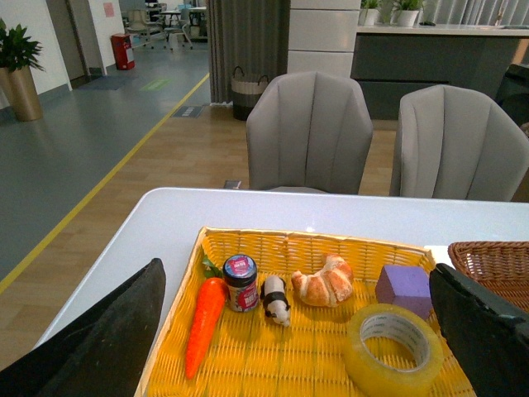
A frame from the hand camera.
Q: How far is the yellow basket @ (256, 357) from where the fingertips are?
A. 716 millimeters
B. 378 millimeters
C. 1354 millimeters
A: B
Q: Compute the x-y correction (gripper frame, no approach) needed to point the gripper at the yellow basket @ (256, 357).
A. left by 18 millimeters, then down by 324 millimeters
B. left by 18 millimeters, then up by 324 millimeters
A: A
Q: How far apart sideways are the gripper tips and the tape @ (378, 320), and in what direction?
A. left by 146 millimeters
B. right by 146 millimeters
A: B
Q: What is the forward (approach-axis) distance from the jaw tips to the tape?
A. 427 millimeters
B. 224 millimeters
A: B
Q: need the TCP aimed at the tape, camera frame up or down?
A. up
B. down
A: B
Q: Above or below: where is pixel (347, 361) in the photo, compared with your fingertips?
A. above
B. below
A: B
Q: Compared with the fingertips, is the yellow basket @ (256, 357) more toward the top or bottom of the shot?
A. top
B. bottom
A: B
